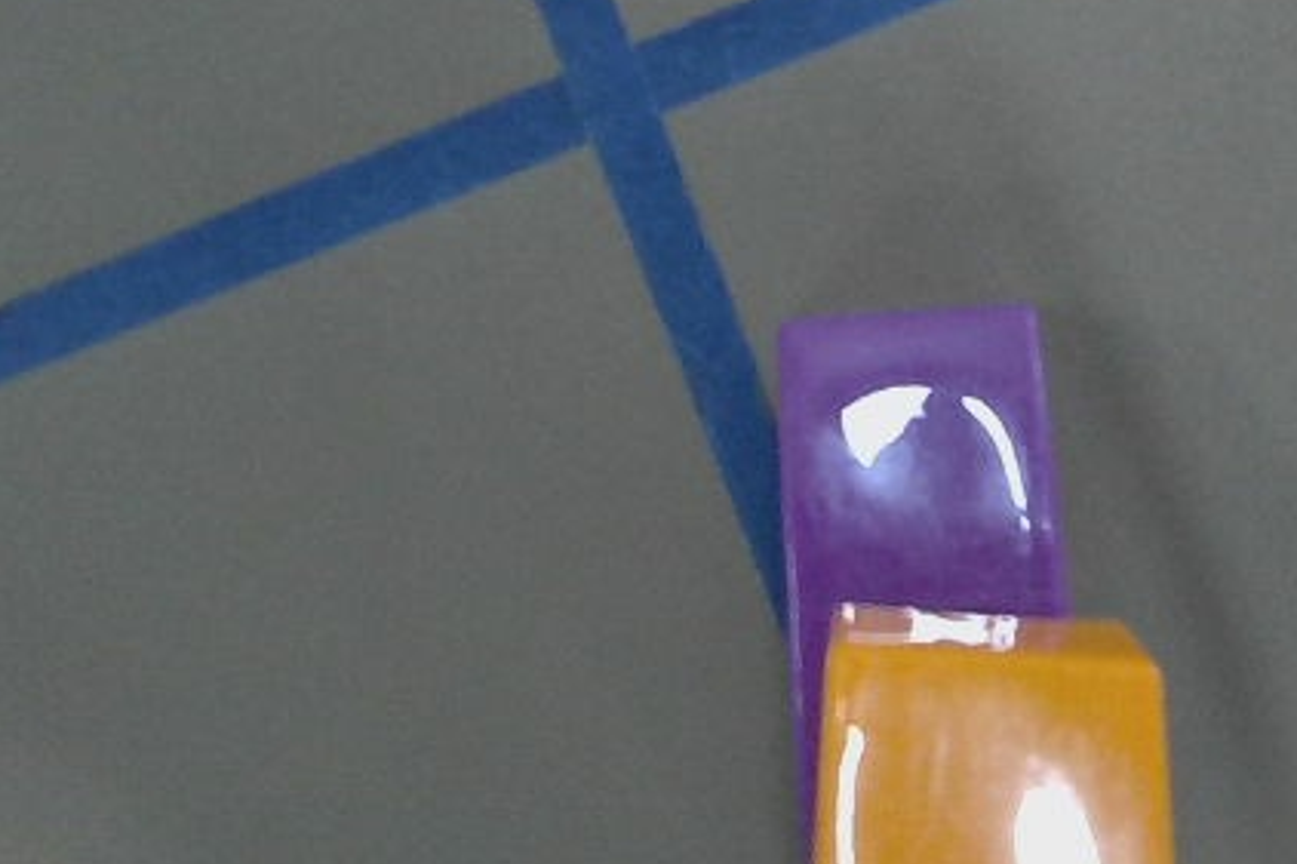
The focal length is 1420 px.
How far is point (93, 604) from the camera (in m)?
0.20
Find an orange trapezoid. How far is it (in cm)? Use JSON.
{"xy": [991, 828], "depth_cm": 13.0}
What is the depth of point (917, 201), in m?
0.19
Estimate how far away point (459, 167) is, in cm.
19.2
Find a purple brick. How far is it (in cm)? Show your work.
Location: (917, 468)
Edges: (786, 574), (1066, 557)
Size in pixels = √((1066 - 786)² + (574 - 557)²) = 281 px
Real size ≈ 3.2 cm
Depth = focal length · real size / size in pixels = 1420 · 3.2 / 281 = 16.2 cm
